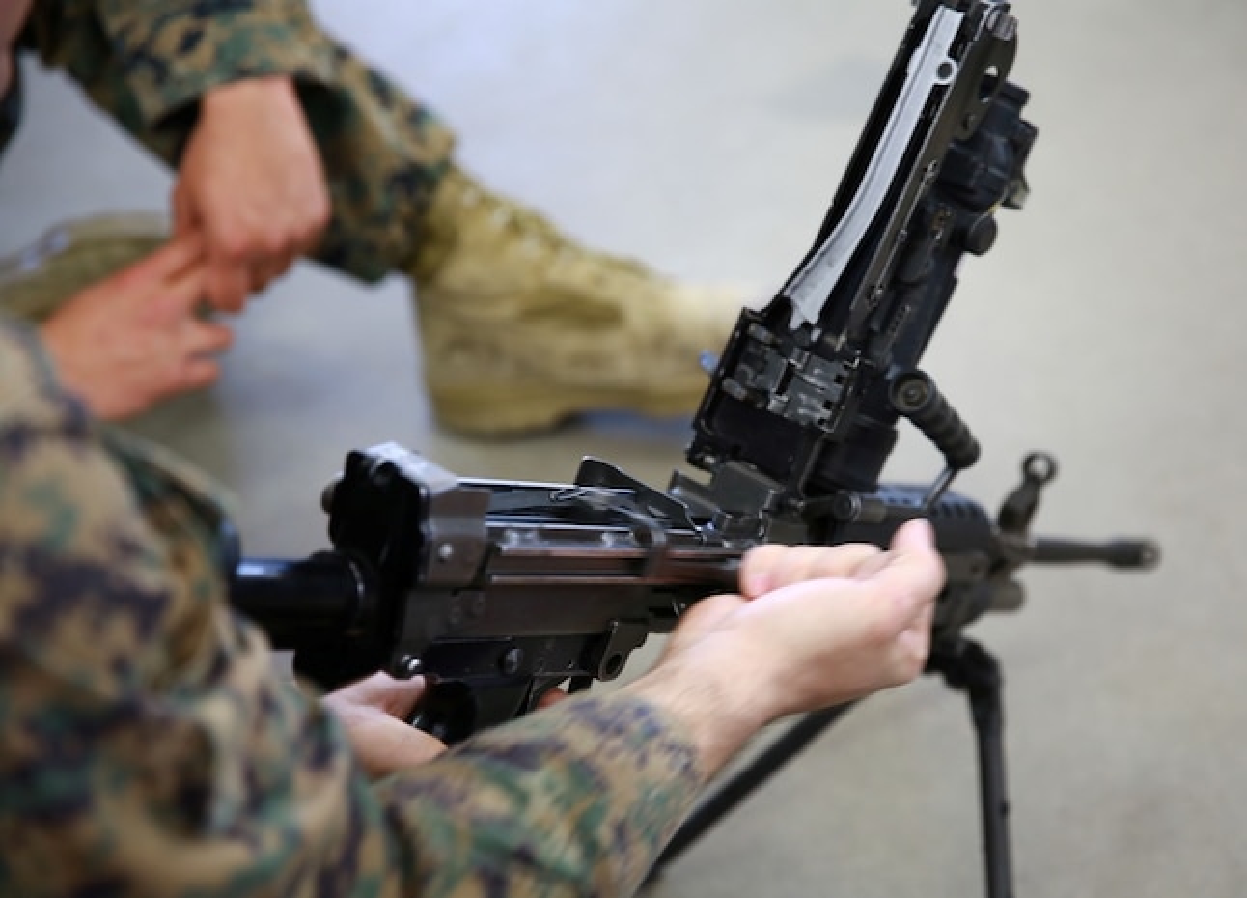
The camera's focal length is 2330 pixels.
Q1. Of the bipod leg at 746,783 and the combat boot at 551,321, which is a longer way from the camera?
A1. The combat boot

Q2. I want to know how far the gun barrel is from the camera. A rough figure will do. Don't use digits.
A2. Five feet

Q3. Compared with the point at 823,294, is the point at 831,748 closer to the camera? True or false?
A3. False

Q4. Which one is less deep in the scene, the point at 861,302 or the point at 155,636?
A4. The point at 155,636

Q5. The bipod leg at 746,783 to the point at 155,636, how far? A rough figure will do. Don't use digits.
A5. Two feet

